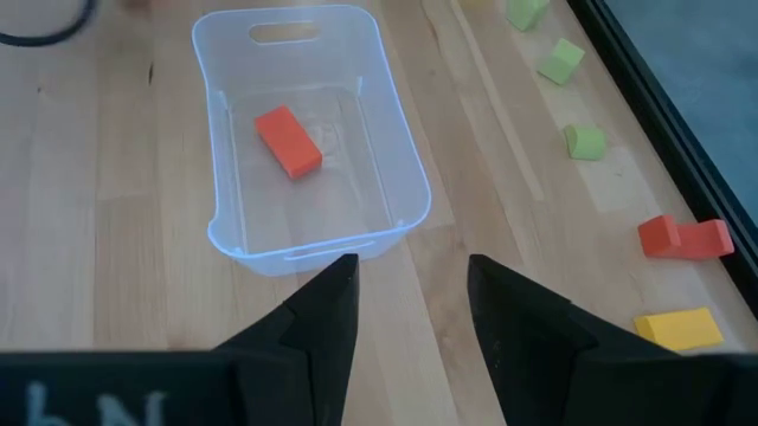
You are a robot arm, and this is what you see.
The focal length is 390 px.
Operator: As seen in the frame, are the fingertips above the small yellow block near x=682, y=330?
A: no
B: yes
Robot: B
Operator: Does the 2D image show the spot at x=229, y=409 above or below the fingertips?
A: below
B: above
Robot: A
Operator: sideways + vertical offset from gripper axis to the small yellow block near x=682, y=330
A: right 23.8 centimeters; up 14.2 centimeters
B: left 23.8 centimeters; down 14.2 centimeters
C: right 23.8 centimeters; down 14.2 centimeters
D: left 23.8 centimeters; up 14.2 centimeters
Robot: C
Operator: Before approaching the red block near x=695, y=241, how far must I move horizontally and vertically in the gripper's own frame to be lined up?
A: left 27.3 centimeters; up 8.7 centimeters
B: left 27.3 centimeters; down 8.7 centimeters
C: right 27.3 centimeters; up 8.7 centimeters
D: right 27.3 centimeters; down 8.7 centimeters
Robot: D
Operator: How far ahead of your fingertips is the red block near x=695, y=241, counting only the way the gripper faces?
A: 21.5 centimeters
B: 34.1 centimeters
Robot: A
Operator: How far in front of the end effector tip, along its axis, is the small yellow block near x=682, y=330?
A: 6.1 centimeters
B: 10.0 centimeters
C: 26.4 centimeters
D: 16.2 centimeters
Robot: D
